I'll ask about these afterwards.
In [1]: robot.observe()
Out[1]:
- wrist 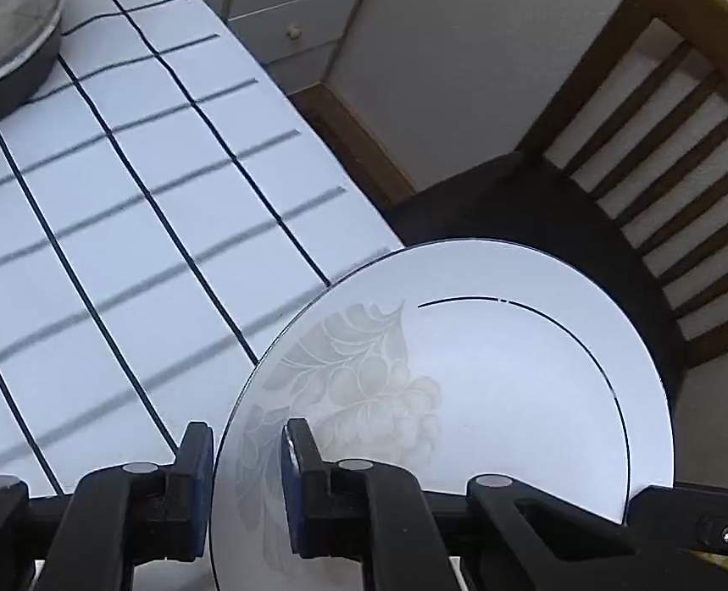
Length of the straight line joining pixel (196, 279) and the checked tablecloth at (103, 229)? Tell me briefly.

Estimated: 4.6 centimeters.

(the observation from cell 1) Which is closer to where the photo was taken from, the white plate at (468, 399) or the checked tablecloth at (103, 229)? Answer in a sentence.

The white plate is closer.

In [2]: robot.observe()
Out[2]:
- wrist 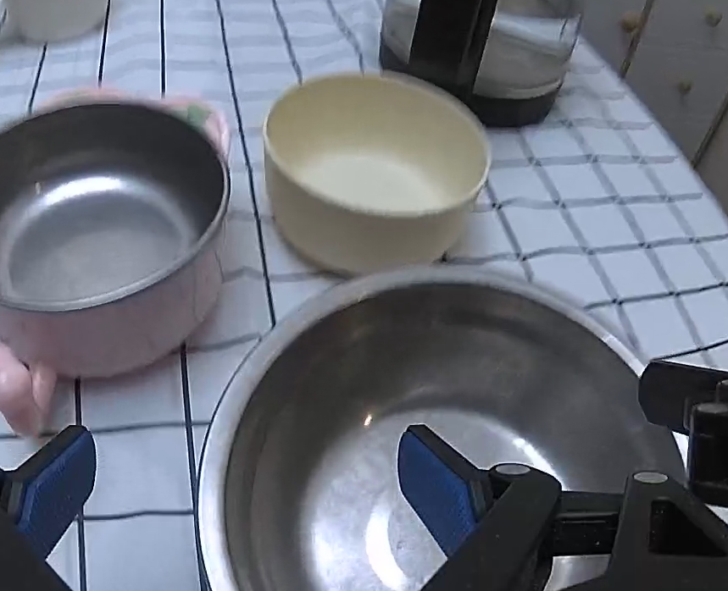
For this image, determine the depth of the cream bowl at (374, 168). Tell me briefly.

Somewhere near 36.8 centimeters.

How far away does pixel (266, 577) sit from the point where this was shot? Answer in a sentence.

Pixel (266, 577) sits about 19.3 centimeters away.

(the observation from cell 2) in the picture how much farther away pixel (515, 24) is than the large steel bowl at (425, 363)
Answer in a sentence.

The gap is 10.0 centimeters.

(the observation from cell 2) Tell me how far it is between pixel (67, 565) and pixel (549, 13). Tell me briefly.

Around 39.9 centimeters, point to point.

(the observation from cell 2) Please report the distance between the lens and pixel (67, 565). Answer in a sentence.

It's roughly 21.0 centimeters from the lens.

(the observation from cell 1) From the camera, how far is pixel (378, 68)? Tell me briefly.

114.2 centimeters from the camera.

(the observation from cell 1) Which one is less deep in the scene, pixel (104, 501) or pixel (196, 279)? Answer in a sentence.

Pixel (104, 501) is closest.

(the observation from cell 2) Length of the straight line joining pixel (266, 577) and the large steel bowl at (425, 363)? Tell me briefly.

Roughly 11.1 centimeters.

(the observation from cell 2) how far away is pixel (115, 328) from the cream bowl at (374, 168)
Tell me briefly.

Looks like 19.8 centimeters.

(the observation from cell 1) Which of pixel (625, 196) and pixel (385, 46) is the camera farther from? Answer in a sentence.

Pixel (385, 46) lies farther out.

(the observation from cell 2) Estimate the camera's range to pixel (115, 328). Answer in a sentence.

Its depth is about 22.0 centimeters.

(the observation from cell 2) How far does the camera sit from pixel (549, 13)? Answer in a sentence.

Pixel (549, 13) sits about 36.6 centimeters away.

